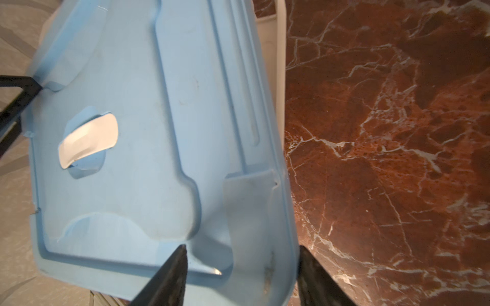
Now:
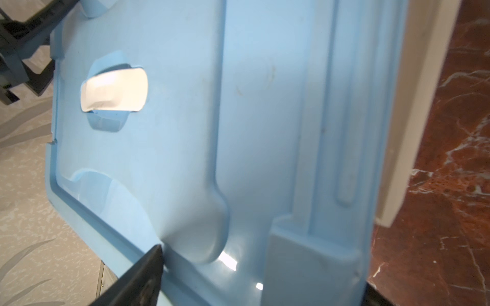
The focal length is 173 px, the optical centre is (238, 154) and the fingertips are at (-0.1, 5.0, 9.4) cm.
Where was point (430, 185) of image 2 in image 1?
[354, 152]
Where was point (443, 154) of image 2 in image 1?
[358, 127]
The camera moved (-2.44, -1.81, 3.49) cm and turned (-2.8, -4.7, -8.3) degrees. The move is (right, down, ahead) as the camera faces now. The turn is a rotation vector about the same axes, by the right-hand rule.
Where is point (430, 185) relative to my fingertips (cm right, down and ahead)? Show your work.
Same point in image 1: (354, 152)
Lens distortion: small
Without the rotation = (354, 152) rotated by (2.8, 4.7, 8.3) degrees = (375, 162)
Disparity in x = 375 - 430 = -55 px
Pixels from centre = 375 - 238 = 137 px
Depth = (focal length · move right - pixels from centre · move ahead) / disparity = (173 · (-2.44) - 137 · 3.49) / (-55) = (-422.12 - 478.13) / (-55) = -900.25 / (-55) = 16.4 cm
Right of the camera ≈ 18.3 cm
Down from the camera ≈ 2.8 cm
Offset = (right, down, depth) - fingertips = (18.3, 2.8, 16.4) - (-0.1, 5.0, 9.4) = (18.4, -2.2, 7.0) cm
Between the fingers? no
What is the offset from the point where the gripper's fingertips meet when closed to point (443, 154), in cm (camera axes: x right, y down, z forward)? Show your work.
Same point in image 1: (358, 127)
Lens distortion: small
Without the rotation = (358, 127) rotated by (2.8, 4.7, 8.3) degrees = (385, 136)
Disparity in x = 385 - 443 = -58 px
Pixels from centre = 385 - 238 = 147 px
Depth = (focal length · move right - pixels from centre · move ahead) / disparity = (173 · (-2.44) - 147 · 3.49) / (-58) = (-422.12 - 513.03) / (-58) = -935.15 / (-58) = 16.1 cm
Right of the camera = (x - centre x) · depth / focal length = (443 - 238) · 16.1 / 173 = 19.1 cm
Down from the camera = (y - centre y) · depth / focal length = (154 - 154) · 16.1 / 173 = 0.0 cm
Offset = (right, down, depth) - fingertips = (19.1, 0.0, 16.1) - (-0.1, 5.0, 9.4) = (19.2, -5.0, 6.7) cm
Between the fingers? no
